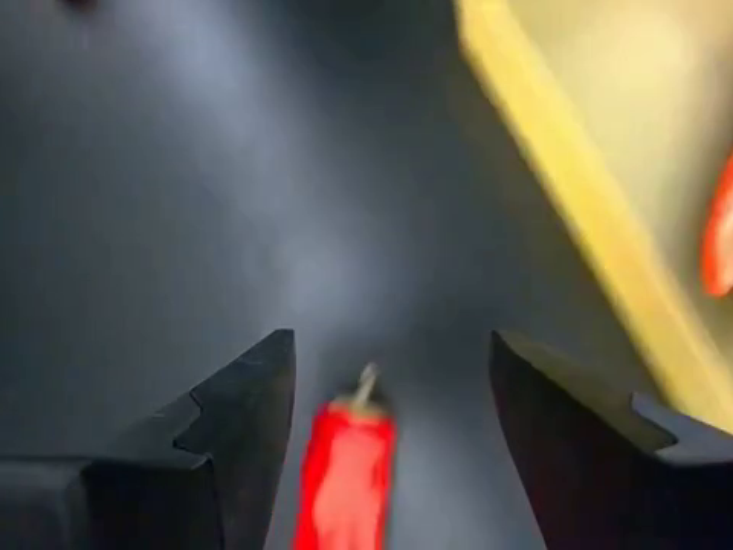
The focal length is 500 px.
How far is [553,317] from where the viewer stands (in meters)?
0.238

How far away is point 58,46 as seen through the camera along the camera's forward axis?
0.932 feet

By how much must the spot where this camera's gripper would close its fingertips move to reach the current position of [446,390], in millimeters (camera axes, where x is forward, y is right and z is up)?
(131, 30, -38)

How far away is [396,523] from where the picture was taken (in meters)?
0.236

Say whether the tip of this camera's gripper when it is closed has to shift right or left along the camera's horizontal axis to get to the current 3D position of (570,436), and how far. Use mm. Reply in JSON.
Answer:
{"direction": "right", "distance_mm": 23}

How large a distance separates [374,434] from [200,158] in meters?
0.171

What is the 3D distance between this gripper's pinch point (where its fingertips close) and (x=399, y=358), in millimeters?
137

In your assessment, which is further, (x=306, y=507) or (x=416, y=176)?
(x=416, y=176)

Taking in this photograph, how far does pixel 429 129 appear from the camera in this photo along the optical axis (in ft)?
0.835

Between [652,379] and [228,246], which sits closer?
[652,379]

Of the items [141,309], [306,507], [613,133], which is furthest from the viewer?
[141,309]

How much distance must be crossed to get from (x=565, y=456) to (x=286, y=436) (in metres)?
0.049

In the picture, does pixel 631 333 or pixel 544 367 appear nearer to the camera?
pixel 544 367

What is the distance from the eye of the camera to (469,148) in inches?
9.89

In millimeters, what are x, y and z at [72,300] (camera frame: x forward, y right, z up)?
(268, -161, -14)

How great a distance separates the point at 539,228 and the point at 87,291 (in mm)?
240

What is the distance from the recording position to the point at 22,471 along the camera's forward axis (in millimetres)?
35

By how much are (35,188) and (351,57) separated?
0.635ft

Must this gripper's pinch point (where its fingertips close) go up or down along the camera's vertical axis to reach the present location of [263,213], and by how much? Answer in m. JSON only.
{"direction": "up", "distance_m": 0.050}

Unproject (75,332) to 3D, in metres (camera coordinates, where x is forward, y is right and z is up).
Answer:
(0.266, -0.158, -0.031)

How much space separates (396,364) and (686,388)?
0.406 feet

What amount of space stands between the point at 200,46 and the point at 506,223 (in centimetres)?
19.4

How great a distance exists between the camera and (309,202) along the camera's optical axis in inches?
10.16

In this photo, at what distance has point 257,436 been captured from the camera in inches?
2.92

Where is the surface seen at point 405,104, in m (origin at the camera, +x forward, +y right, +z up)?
(0.257, 0.020, 0.089)

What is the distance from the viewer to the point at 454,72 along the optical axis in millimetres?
256

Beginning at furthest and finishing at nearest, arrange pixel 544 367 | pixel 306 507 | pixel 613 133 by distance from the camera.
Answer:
1. pixel 613 133
2. pixel 306 507
3. pixel 544 367
